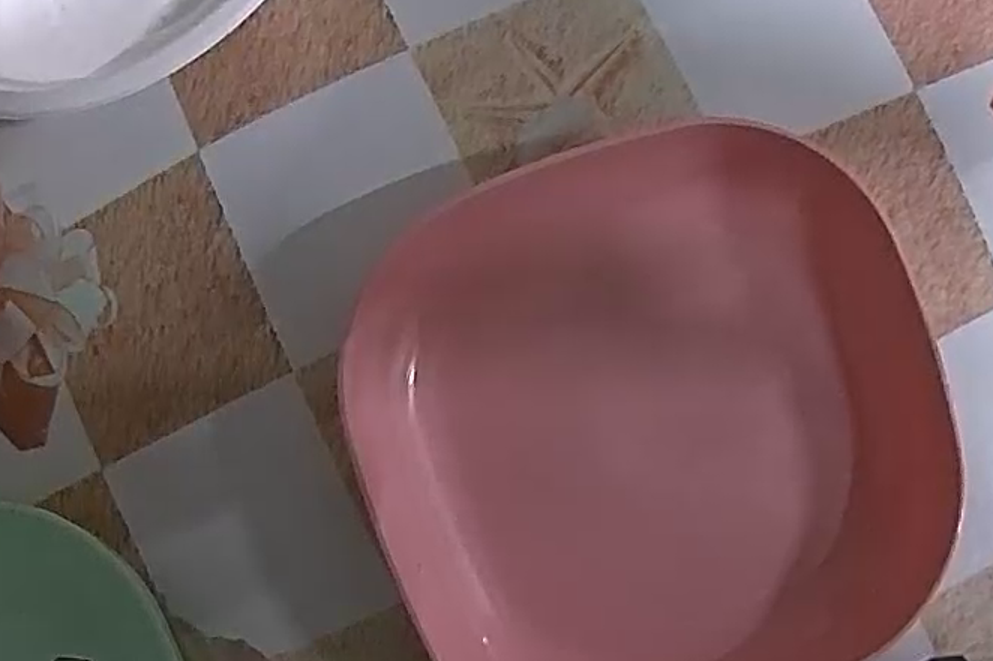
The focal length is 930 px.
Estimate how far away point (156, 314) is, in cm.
24.0
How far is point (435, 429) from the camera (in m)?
0.24
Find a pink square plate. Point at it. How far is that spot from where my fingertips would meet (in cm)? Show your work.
Where the fingertips would meet: at (512, 644), depth ≈ 13.1 cm
Pink square plate: at (650, 420), depth ≈ 24.2 cm
Ahead = object depth - fingertip depth = 24.2 - 13.1 = 11.1 cm
Right of the fingertips ≈ 3.6 cm
Down from the fingertips ≈ -3.0 cm
Distance = √(ahead² + right² + down²) = √(11.1² + 3.6² + (-3.0)²) = 12.0 cm
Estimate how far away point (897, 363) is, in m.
0.23
